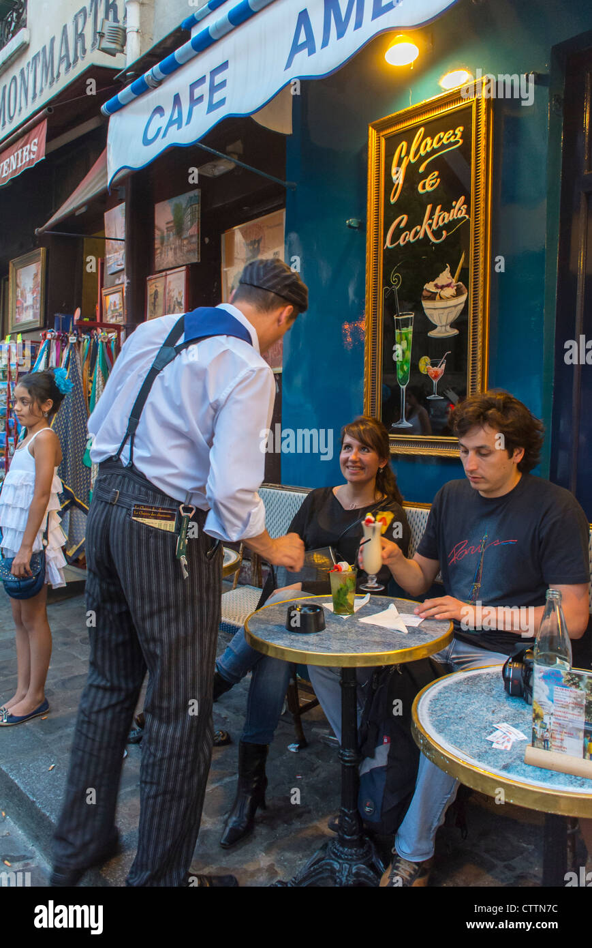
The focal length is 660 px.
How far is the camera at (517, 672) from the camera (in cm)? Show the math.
Opposite edges: (531, 647), (528, 704)
Real span ≈ 14.5 cm
Span in the image = sqrt((531 - 528)^2 + (704 - 647)^2) = 57 px
Depth = focal length * real span / span in the image = 660 * 14.5 / 57 = 167.9 cm
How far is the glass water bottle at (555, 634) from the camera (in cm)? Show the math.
Opposite edges: (552, 588), (552, 666)
Real span ≈ 18.4 cm
Span in the image = 666 - 588 = 78 px
Depth = focal length * real span / span in the image = 660 * 18.4 / 78 = 155.7 cm
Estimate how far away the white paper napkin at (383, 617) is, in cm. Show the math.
Opposite edges: (359, 619), (407, 631)
Real span ≈ 17.4 cm
Span in the image = sqrt((407 - 359)^2 + (631 - 619)^2) = 49 px
Depth = focal length * real span / span in the image = 660 * 17.4 / 49 = 234.4 cm
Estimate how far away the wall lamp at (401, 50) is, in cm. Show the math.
Opposite edges: (384, 53), (419, 53)
Real span ≈ 18.1 cm
Span in the image = 419 - 384 = 35 px
Depth = focal length * real span / span in the image = 660 * 18.1 / 35 = 341.3 cm
